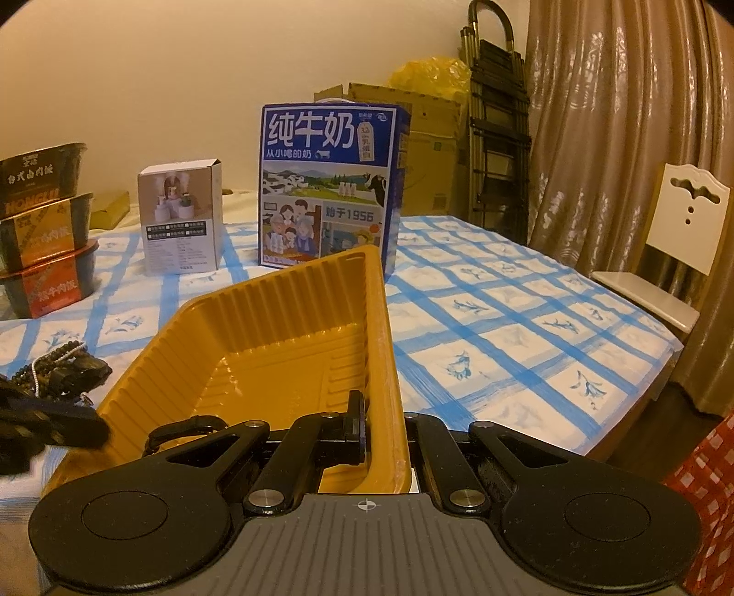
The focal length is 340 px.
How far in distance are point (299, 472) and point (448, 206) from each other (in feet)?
3.814

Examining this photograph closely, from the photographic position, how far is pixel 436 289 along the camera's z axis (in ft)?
1.810

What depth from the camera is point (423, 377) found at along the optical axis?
13.53 inches

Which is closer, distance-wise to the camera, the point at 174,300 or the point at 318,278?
the point at 318,278

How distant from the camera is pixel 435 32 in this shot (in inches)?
48.61

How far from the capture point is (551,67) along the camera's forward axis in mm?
1289

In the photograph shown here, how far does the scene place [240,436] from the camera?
0.080 meters

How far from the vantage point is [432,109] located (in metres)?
0.897

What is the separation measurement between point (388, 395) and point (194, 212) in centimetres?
51.7

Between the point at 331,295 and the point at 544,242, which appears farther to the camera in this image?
the point at 544,242

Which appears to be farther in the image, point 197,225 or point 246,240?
point 246,240

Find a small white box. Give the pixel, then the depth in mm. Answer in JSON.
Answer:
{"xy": [181, 220], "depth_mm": 493}

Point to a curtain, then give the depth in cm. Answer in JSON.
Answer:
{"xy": [597, 138], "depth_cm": 120.8}

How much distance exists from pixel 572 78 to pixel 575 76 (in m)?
0.021

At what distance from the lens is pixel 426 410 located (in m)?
0.299

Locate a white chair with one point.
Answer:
(684, 229)

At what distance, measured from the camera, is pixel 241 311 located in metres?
0.305

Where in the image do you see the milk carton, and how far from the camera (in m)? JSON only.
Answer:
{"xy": [328, 188], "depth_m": 0.497}

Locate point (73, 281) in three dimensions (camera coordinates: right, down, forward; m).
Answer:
(-0.477, -0.059, 0.405)

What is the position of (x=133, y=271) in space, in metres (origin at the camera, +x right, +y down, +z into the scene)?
(-0.436, -0.086, 0.533)

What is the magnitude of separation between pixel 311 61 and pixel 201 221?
1085mm
